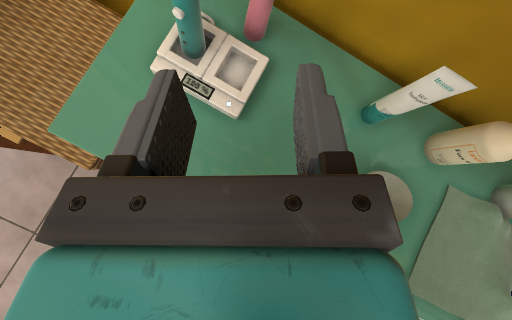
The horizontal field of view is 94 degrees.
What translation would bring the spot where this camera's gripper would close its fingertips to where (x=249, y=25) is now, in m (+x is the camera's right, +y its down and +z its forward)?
(-0.001, -0.163, 0.222)

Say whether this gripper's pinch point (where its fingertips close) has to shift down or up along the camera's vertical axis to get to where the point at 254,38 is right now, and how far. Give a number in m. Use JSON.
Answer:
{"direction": "up", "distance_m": 0.156}

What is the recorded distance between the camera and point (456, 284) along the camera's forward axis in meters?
0.404

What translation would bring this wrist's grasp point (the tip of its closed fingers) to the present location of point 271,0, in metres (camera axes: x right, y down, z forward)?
(0.027, -0.167, 0.173)

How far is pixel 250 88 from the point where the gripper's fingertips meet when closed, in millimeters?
230

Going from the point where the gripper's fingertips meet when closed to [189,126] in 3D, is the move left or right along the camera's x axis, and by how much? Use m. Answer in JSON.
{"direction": "left", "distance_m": 0.028}

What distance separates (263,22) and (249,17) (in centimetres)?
2.1

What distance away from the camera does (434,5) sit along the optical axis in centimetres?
28.8

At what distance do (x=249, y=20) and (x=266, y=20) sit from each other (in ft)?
0.079

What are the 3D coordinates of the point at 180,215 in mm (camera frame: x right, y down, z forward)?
(-20, 15, 64)

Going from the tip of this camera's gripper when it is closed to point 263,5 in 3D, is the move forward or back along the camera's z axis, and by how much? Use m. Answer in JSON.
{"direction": "forward", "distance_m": 0.177}

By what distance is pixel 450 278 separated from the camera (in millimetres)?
403

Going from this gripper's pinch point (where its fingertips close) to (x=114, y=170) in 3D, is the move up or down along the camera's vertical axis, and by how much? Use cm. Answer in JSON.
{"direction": "down", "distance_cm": 3.7}

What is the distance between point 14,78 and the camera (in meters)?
0.555

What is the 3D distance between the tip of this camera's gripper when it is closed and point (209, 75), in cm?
23.5

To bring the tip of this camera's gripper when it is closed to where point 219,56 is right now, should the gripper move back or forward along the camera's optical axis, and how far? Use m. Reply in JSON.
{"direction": "forward", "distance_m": 0.216}

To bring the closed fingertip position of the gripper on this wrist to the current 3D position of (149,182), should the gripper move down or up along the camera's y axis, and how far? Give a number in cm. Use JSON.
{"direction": "down", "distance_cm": 4.0}

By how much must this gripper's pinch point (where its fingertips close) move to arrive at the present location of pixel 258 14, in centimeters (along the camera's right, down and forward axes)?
(1.1, -16.1, 19.4)

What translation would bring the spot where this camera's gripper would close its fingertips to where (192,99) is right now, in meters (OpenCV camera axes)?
(-0.087, -0.058, 0.233)

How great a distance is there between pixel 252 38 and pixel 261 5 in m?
0.070
